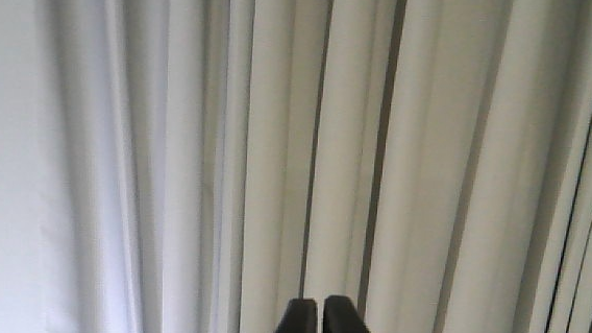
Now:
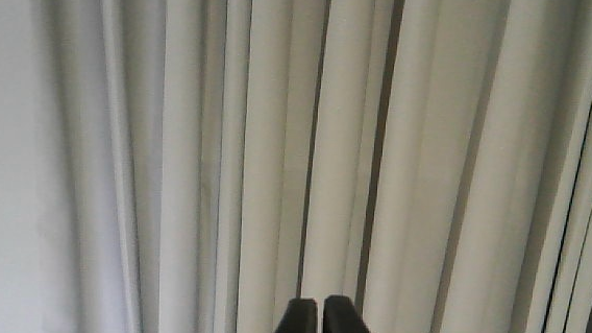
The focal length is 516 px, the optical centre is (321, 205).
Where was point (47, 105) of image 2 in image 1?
[50, 106]
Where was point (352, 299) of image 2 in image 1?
[354, 299]
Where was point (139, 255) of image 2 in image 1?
[141, 255]
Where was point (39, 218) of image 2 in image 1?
[42, 218]
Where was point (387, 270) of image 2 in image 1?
[388, 272]
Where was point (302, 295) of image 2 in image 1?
[304, 295]
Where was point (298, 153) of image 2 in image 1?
[300, 154]
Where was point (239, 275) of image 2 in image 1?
[241, 275]
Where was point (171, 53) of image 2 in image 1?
[174, 54]
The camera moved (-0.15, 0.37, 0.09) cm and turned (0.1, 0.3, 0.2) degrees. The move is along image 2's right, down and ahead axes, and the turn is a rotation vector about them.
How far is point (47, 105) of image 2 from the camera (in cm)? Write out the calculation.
Same point in image 1: (50, 106)
Lens distortion: small
With the camera's turn undone = (50, 106) rotated by (-0.1, -0.3, -0.2) degrees = (46, 108)
Shift in y = 108 - 105 = 3 px, too small to triangulate
Estimated depth: about 72.5 cm
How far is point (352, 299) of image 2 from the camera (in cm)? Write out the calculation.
Same point in image 1: (354, 299)
Lens distortion: small
With the camera's turn undone = (354, 299) rotated by (-0.1, -0.3, -0.2) degrees = (352, 300)
Shift in y = 300 - 299 = 1 px, too small to triangulate
Estimated depth: about 89.1 cm
